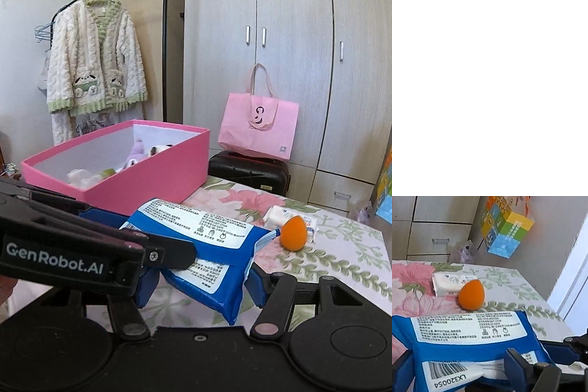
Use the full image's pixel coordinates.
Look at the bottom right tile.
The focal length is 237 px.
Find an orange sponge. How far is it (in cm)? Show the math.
Pixel: (471, 294)
Edges: (457, 298), (484, 293)
Size in the image = √((484 - 457)² + (298 - 293)²) = 27 px
Physical size ≈ 4.3 cm
Distance from the camera = focal length × physical size / size in the image = 237 × 4.3 / 27 = 37.7 cm
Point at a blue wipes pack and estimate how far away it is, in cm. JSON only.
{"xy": [471, 339], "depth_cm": 16.1}
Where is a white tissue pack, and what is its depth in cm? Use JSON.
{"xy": [448, 283], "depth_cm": 38.8}
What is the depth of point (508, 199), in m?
0.815
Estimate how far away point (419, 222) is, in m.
1.111
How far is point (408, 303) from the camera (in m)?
0.351
